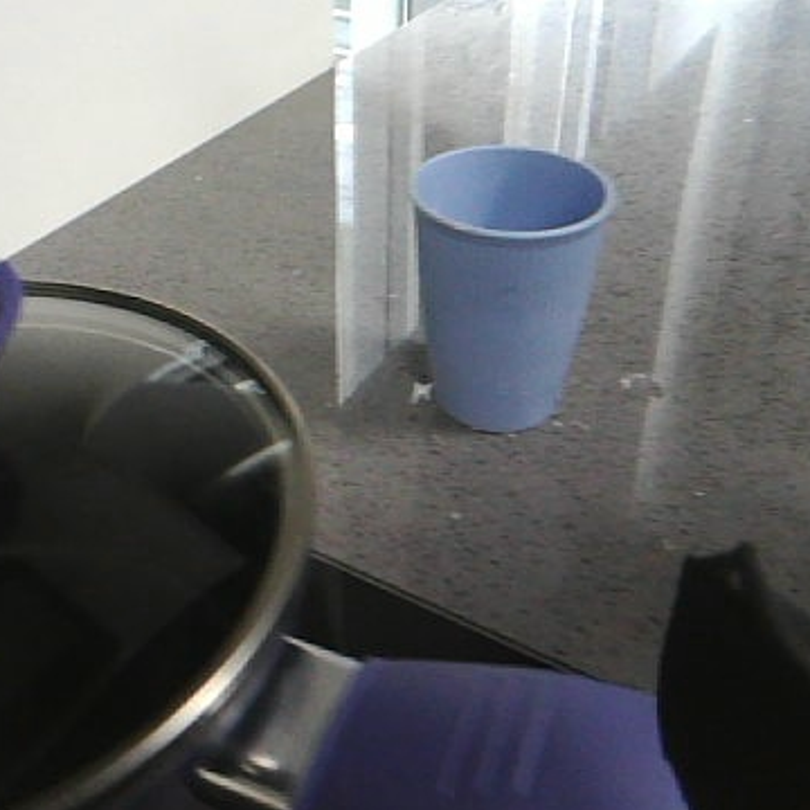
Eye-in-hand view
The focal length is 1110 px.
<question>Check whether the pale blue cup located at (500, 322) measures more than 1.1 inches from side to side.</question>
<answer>yes</answer>
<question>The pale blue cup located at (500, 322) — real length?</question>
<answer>4.7 inches.</answer>
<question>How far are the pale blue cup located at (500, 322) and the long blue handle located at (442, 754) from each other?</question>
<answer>10.9 inches or so.</answer>
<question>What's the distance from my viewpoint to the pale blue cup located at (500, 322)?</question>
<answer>I'd estimate 17.8 inches.</answer>
